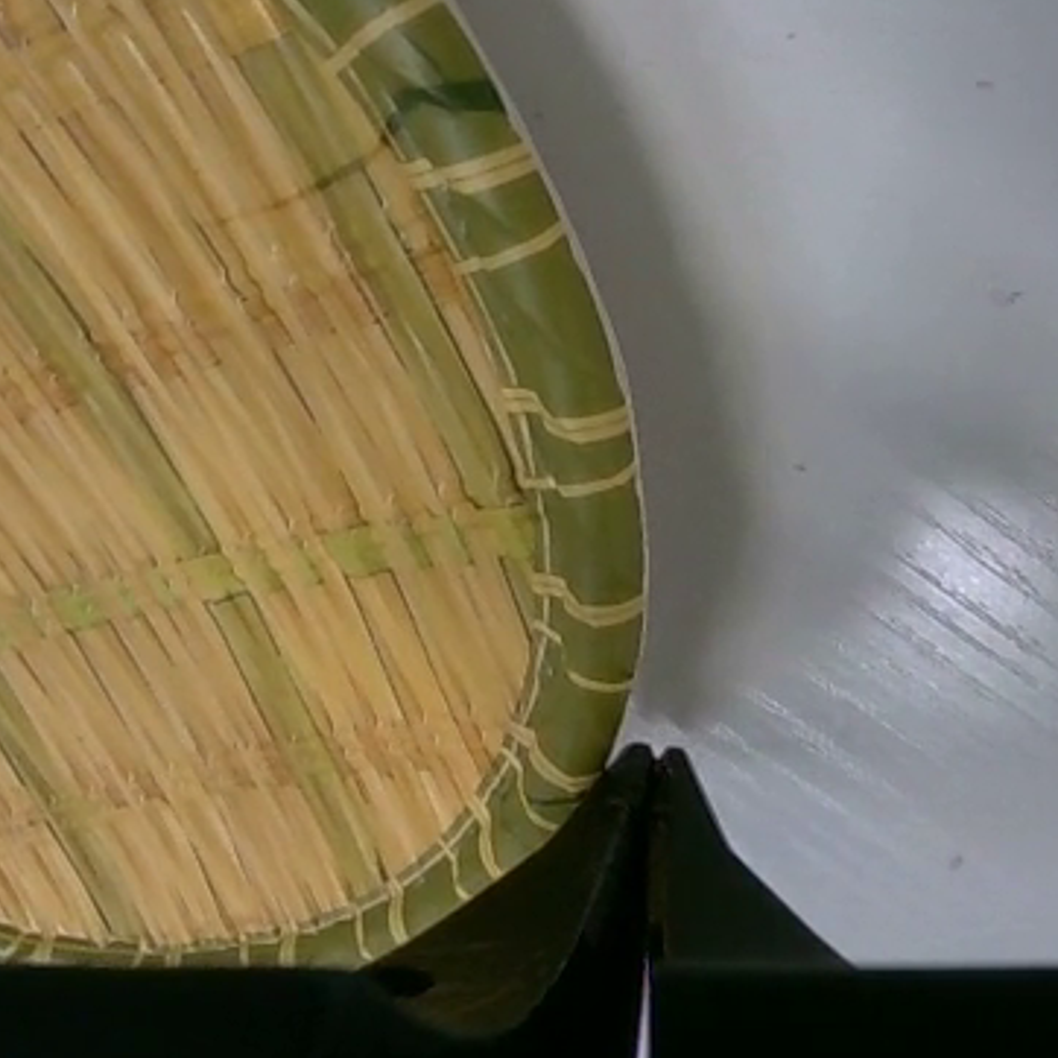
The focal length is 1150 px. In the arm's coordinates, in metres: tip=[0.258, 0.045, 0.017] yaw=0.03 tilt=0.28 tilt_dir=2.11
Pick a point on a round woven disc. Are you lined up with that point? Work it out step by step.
Round woven disc: pixel (188, 501)
Going straight down, the gripper lands at: (662, 732)
Error right in the image ≈ -0.056 m
Error up in the image ≈ 0.036 m
Image right, in the arm's axes = (cos(yaw), sin(yaw)) = (cos(0.03), sin(0.03)) = (1.000, 0.030)
Image up, in the arm's axes = (-sin(yaw), cos(yaw)) = (-0.030, 1.000)
Move = error right · image right + error up · image up = -0.056 · (1.000, 0.030) + 0.036 · (-0.030, 1.000) = (-0.057, 0.034) m
Target = tip + move = (0.258, 0.045) + (-0.057, 0.034) = (0.201, 0.079) m
Length of the move = √((-0.057)² + 0.034²) = 0.066 m
Lined up (within 0.02 m)? 0.066 ≥ 0.02, so no
